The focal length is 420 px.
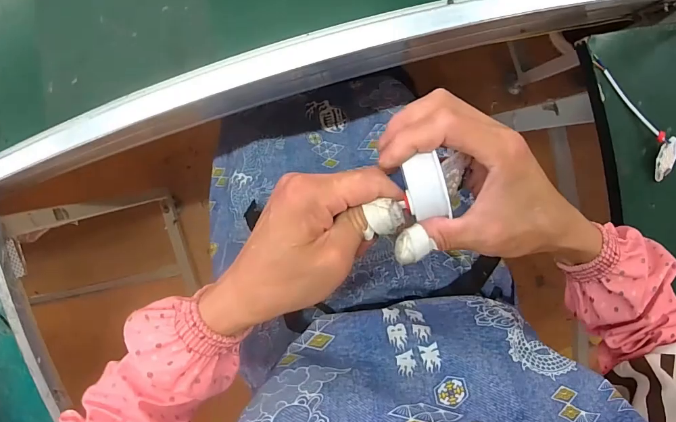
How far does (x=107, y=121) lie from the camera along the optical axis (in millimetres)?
325

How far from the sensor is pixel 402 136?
0.24 meters

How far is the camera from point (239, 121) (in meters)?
0.56

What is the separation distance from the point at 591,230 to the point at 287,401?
24.5 centimetres

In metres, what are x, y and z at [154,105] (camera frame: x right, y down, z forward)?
(-0.156, -0.090, 0.323)

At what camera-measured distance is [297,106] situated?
1.877 ft

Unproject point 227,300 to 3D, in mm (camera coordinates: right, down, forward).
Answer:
(-65, 55, 242)

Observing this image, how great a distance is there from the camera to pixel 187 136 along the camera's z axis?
106.4 cm

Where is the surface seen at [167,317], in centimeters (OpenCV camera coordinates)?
(-11.4, 7.5, 26.2)

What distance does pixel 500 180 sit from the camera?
237 mm

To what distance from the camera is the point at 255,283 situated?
23.6 centimetres

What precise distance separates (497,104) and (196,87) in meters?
0.94

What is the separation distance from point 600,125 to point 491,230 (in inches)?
10.25

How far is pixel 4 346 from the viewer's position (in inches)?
14.75

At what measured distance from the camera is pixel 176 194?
3.458 ft

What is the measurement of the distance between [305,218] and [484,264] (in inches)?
10.36

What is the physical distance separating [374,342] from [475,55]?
2.896 feet

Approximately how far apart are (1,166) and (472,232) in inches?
17.24
